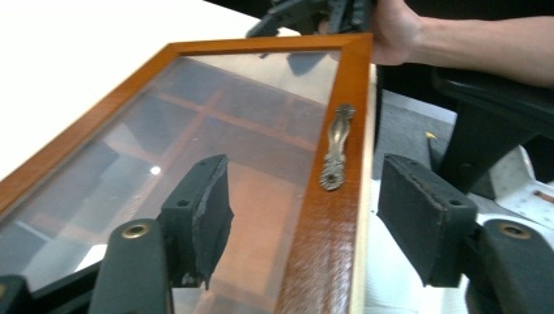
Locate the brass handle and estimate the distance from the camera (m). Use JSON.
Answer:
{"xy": [336, 147], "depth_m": 0.153}

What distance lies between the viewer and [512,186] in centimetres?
125.4

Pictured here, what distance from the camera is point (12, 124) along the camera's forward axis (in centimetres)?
25.6

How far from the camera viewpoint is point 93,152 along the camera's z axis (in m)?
0.190

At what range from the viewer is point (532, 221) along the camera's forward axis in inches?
51.66

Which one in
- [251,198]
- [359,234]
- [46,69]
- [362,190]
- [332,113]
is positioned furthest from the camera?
[46,69]

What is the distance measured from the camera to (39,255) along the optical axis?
0.128 metres

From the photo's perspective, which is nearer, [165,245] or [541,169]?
[165,245]

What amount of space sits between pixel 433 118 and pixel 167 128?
1858 millimetres

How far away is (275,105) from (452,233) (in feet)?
0.507

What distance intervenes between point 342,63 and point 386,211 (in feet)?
0.464

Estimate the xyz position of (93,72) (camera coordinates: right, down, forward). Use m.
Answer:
(-0.212, -0.098, 0.325)

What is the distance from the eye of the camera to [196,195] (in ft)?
0.255

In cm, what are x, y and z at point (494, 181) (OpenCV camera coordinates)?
(103.5, 11.4, 133.9)

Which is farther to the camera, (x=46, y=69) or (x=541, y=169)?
(x=541, y=169)

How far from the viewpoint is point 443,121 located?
1.725 metres

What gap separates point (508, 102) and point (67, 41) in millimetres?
549

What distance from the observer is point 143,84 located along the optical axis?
24.2cm
